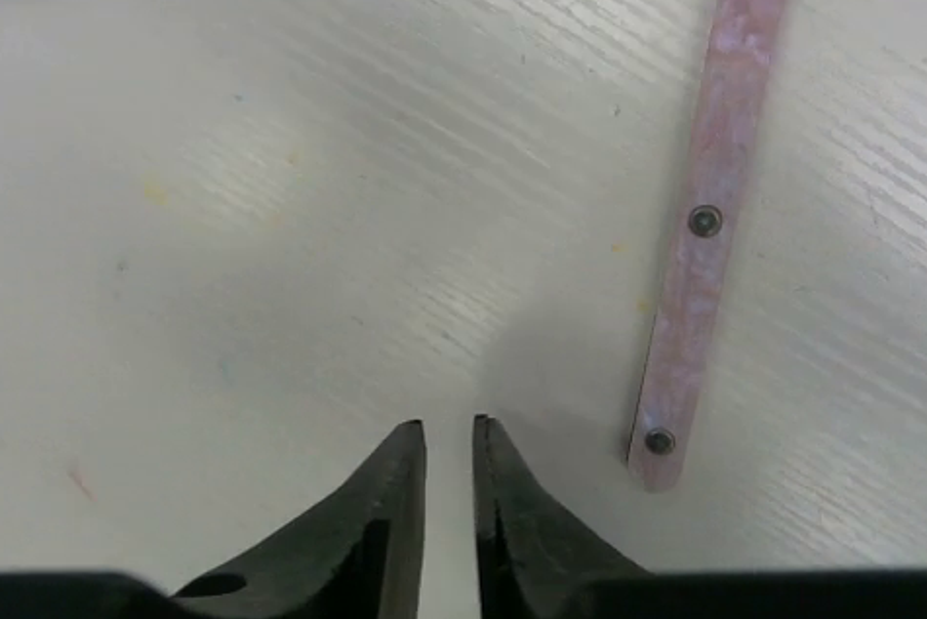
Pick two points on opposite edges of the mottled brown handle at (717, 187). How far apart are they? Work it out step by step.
Real size ≈ 1.0 cm
Edge pixels: (689, 181), (743, 193)
Apparent size = sqrt((743 - 689)^2 + (193 - 181)^2) = 55 px
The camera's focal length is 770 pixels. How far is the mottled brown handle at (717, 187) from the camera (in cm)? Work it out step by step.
Distance from the camera = focal length * real size / apparent size = 770 * 1.0 / 55 = 14.0 cm
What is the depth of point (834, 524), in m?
0.161
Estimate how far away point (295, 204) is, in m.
0.171
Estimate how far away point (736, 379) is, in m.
0.158
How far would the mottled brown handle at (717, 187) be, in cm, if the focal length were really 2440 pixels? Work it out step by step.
Distance from the camera = focal length * real size / apparent size = 2440 * 1.0 / 55 = 44.4 cm
